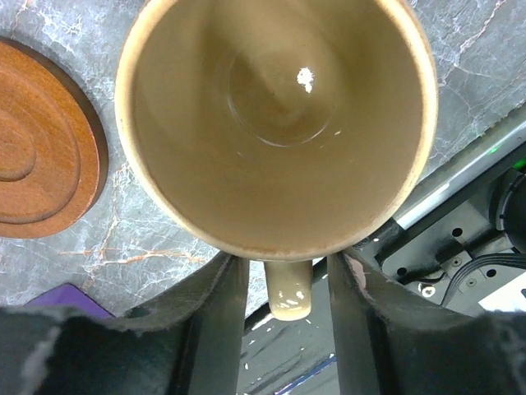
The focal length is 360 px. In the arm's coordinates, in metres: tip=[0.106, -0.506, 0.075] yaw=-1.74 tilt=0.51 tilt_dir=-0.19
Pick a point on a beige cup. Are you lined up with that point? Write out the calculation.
Beige cup: pixel (277, 100)
Going straight down, the gripper lands at: (287, 243)
Offset right in the picture: about -0.003 m
Offset up in the picture: about 0.053 m
Picture right, in the arm's axes = (cos(yaw), sin(yaw)) = (cos(-1.74), sin(-1.74)) = (-0.168, -0.986)
Picture up, in the arm's axes = (-sin(yaw), cos(yaw)) = (0.986, -0.168)
Move = offset right * picture right + offset up * picture up = -0.003 * (-0.168, -0.986) + 0.053 * (0.986, -0.168) = (0.053, -0.006) m
Goal = tip + move = (0.106, -0.506) + (0.053, -0.006) = (0.159, -0.512) m
Distance to move = sqrt(0.053^2 + (-0.006)^2) = 0.053 m
Lined up (within 0.02 m)? 0.053 >= 0.02, so no
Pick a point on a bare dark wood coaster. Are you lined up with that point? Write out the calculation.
Bare dark wood coaster: pixel (23, 143)
Going straight down, the gripper lands at: (287, 243)
Offset right in the picture: about -0.140 m
Offset up in the picture: about 0.032 m
Picture right, in the arm's axes = (cos(yaw), sin(yaw)) = (cos(-1.74), sin(-1.74)) = (-0.168, -0.986)
Picture up, in the arm's axes = (-sin(yaw), cos(yaw)) = (0.986, -0.168)
Move = offset right * picture right + offset up * picture up = -0.140 * (-0.168, -0.986) + 0.032 * (0.986, -0.168) = (0.055, 0.133) m
Goal = tip + move = (0.106, -0.506) + (0.055, 0.133) = (0.161, -0.373) m
Distance to move = sqrt(0.055^2 + 0.133^2) = 0.144 m
Lined up (within 0.02 m)? 0.144 >= 0.02, so no
